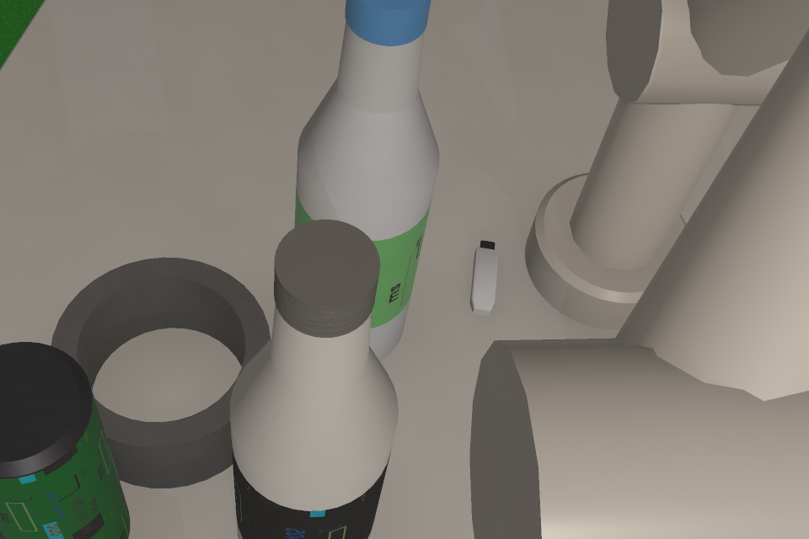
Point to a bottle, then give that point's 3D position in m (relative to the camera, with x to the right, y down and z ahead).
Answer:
(314,396), at (-0.028, 0.040, 0.331)

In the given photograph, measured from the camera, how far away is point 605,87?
672mm

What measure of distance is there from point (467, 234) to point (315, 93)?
13.4 cm

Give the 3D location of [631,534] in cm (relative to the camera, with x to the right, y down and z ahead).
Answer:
(4.2, 4.9, 19.3)

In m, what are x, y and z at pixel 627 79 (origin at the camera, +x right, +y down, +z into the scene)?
(0.094, -0.080, 0.442)

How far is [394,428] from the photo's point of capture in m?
0.37

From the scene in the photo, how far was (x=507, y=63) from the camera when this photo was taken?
2.213 feet

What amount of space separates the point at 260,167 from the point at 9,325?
16.4 centimetres

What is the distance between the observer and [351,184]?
0.42m

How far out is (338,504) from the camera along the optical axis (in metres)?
0.38

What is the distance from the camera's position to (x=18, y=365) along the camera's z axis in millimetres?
374

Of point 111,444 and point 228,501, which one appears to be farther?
point 228,501

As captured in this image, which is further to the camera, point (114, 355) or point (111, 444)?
point (114, 355)

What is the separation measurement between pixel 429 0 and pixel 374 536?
0.25 m

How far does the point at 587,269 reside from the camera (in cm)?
54.8

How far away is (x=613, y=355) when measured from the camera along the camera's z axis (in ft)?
0.70

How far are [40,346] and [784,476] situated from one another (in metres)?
0.27

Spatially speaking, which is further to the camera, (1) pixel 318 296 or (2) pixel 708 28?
(2) pixel 708 28
